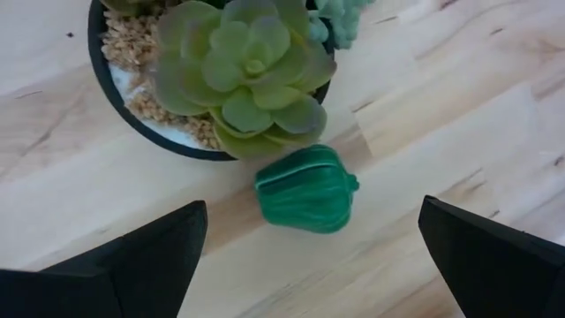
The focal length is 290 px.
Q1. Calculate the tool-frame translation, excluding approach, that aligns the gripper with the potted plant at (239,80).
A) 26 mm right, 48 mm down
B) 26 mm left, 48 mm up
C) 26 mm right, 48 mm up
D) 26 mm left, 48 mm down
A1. B) 26 mm left, 48 mm up

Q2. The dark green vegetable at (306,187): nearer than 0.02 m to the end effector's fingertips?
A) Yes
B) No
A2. B) No

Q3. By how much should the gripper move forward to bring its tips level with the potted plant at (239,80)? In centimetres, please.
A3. 0.9 cm

